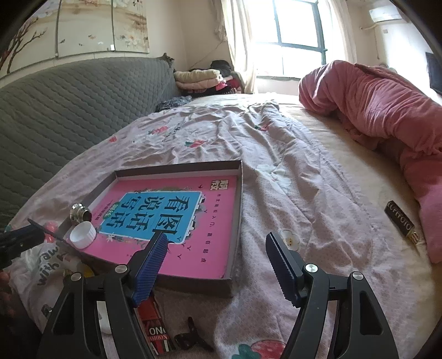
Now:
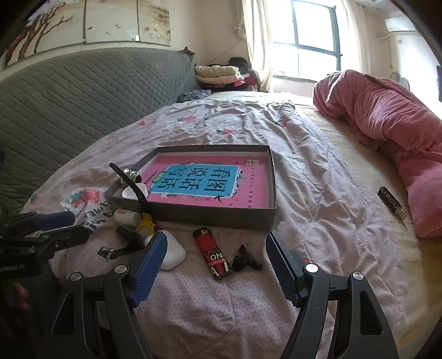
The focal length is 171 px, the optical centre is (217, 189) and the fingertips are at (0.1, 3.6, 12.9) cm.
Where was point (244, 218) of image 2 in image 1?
[191, 286]
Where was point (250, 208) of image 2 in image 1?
[197, 276]
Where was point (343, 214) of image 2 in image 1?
[342, 261]
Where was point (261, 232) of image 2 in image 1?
[218, 301]
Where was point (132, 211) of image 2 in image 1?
[77, 257]
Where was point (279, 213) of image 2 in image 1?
[244, 273]
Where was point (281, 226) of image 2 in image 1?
[244, 296]
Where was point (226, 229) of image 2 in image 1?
[173, 292]
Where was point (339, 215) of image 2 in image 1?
[336, 261]
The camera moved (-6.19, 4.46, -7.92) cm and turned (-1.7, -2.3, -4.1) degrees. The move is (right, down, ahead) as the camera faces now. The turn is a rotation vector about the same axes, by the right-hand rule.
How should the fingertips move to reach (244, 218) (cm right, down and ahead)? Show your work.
Same point in image 1: (191, 286)
Lens distortion: too large to triangulate
Depth ≈ 22.1 cm
Right of the camera = (x − centre x) × depth ÷ focal length = (244 − 217) × 22.1 ÷ 171 = 3.5 cm
Down from the camera = (y − centre y) × depth ÷ focal length = (218 − 189) × 22.1 ÷ 171 = 3.7 cm
From the fingertips = (right, down, depth) − fingertips = (3.5, 3.7, 22.1) − (0.1, 3.6, 12.9) = (3.4, 0.1, 9.2) cm
If I closed now, would that point be between the fingertips? no
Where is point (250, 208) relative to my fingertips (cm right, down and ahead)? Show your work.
Same point in image 1: (197, 276)
Lens distortion: too large to triangulate
Depth ≈ 20.9 cm
Right of the camera = (x − centre x) × depth ÷ focal length = (250 − 217) × 20.9 ÷ 171 = 4.0 cm
Down from the camera = (y − centre y) × depth ÷ focal length = (208 − 189) × 20.9 ÷ 171 = 2.3 cm
From the fingertips = (right, down, depth) − fingertips = (4.0, 2.3, 20.9) − (0.1, 3.6, 12.9) = (3.9, -1.3, 8.0) cm
If I closed now, would that point be between the fingertips? no
